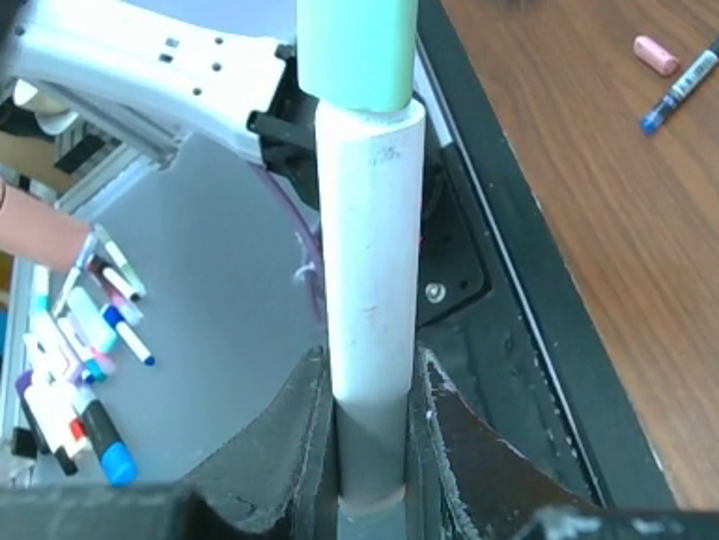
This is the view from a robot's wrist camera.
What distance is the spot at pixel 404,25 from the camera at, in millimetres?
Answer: 78 millimetres
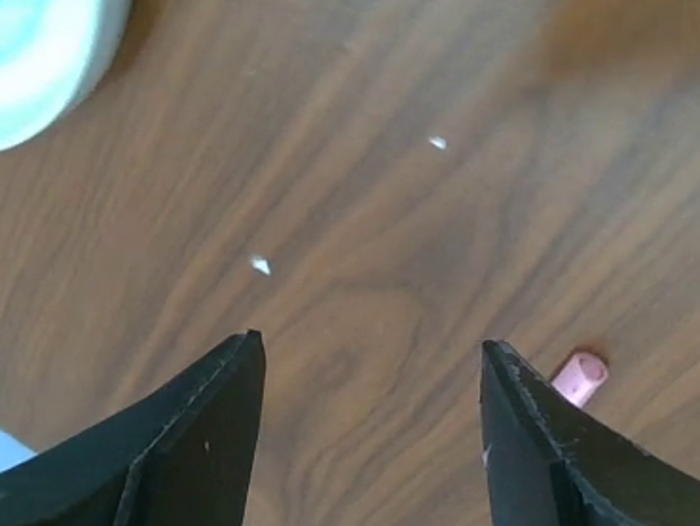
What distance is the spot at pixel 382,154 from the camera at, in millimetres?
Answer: 222 millimetres
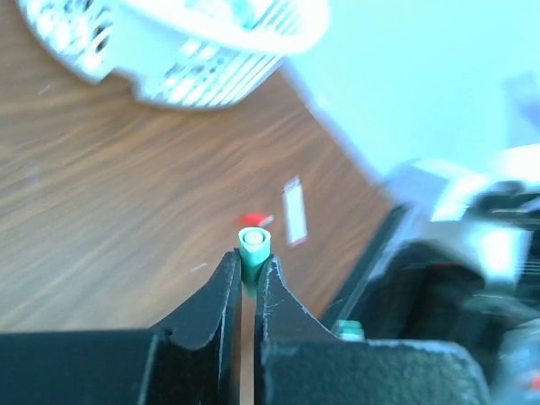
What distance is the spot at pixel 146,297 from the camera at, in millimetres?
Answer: 366 millimetres
